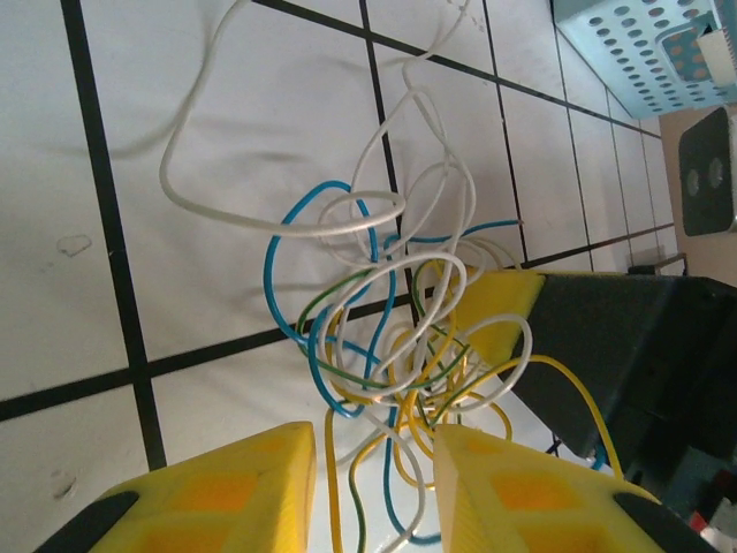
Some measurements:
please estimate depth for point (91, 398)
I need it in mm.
96 mm.

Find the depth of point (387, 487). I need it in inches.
6.0 in.

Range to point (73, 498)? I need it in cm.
9.2 cm.

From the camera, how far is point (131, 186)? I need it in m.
0.106 m.

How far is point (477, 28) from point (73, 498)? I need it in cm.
25.0 cm.

